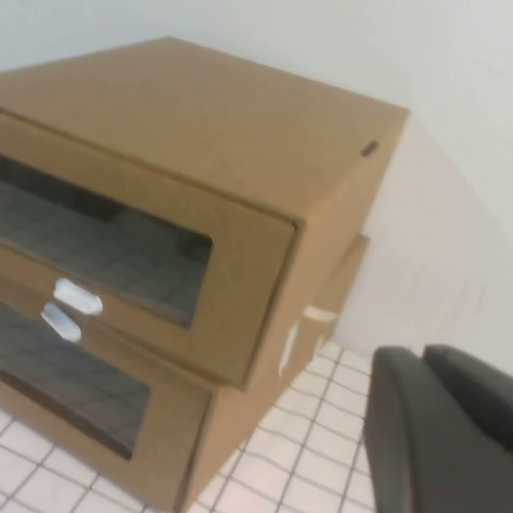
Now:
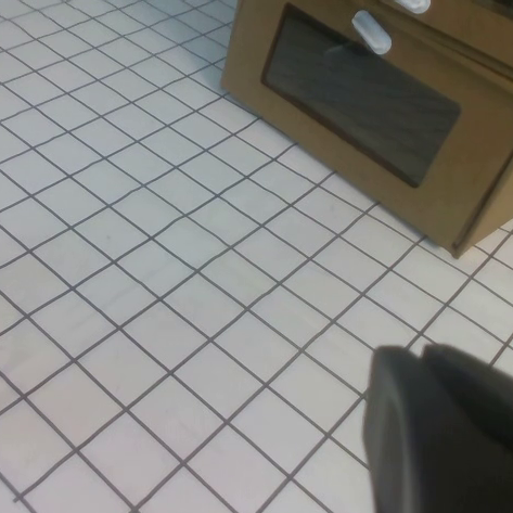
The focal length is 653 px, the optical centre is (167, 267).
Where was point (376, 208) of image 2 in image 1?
[100, 479]
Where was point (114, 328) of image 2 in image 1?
out of view
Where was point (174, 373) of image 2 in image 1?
out of view
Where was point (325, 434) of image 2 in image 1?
out of view
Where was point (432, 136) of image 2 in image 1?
[131, 412]
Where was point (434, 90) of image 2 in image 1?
[124, 372]
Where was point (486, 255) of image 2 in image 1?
[207, 510]
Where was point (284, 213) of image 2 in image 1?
[3, 510]
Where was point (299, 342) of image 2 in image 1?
out of view
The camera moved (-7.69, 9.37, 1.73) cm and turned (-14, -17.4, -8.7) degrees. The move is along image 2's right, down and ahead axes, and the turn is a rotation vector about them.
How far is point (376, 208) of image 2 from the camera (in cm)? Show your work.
Same point in image 1: (100, 479)
Lens distortion: small
With the camera's turn undone = (100, 479) rotated by (14, 17.4, 8.7) degrees = (281, 316)
Disparity in y = 316 − 208 = 108 px
Pixels from centre = 316 − 267 = 49 px
Depth = (focal length × move down − pixels from centre × move ahead) / disparity = (653 × 9.37 − 49 × 1.73) / 108 = (6118.61 − 84.77) / 108 = 6033.84 / 108 = 55.9 cm
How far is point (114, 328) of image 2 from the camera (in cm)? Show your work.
Same point in image 1: out of view, so can't triangulate
Depth ≈ 44.2 cm
